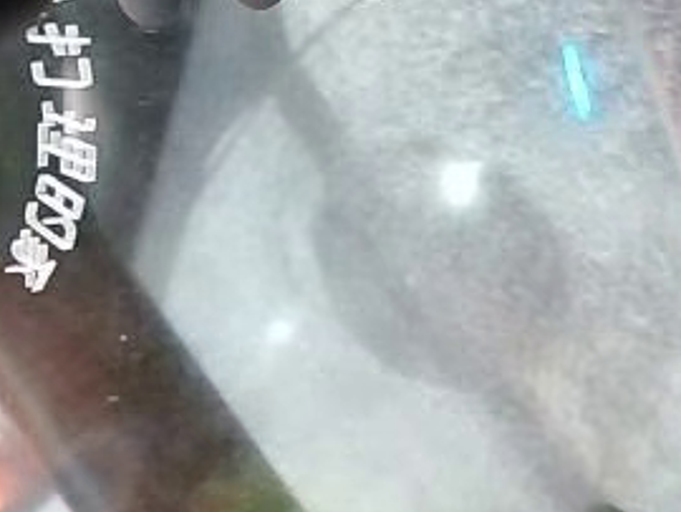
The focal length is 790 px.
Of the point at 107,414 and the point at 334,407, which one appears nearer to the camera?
the point at 334,407

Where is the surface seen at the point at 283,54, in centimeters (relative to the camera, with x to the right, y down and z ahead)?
(-1.7, -5.8, 22.5)

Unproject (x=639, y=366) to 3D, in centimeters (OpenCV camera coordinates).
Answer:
(7.8, 2.9, 21.9)

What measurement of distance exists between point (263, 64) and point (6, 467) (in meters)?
0.231

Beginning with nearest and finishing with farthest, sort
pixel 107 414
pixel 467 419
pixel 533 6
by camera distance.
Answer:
pixel 533 6, pixel 467 419, pixel 107 414

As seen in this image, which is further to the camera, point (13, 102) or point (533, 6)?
point (13, 102)

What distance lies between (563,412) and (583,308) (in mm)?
32

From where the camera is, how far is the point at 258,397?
0.278m

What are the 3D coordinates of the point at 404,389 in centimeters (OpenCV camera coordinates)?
(1.9, 4.1, 25.2)

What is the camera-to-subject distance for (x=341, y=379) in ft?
0.854

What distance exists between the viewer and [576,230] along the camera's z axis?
0.695ft

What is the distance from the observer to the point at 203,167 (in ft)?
0.825

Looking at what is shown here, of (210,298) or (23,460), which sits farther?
(23,460)

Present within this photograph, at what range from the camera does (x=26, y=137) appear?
0.902 feet

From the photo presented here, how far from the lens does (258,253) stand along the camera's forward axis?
25.5 centimetres

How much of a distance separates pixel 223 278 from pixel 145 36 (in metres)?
0.083

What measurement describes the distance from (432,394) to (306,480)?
0.064m

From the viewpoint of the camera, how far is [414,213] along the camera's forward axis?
22.8cm

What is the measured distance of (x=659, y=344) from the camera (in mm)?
216

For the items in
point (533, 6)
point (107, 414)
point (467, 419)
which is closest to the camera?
point (533, 6)

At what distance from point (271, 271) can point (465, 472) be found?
0.085 m

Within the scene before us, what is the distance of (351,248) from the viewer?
24.1cm

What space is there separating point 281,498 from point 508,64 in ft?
0.566
